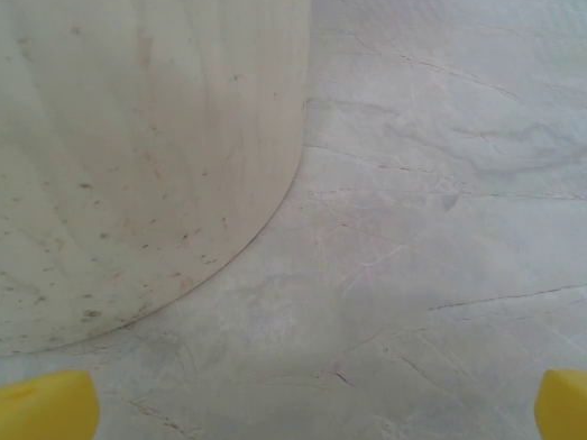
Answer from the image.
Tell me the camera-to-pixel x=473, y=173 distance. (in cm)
~19 centimeters.
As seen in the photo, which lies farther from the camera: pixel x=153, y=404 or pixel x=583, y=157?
Pixel x=583, y=157.
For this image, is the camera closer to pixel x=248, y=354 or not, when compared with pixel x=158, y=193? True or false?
False.
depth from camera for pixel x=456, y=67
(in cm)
~24 centimeters.
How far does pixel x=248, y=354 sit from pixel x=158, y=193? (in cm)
~6 centimeters.
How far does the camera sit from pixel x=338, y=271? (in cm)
~17 centimeters.
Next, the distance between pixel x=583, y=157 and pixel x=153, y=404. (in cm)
~21 centimeters.
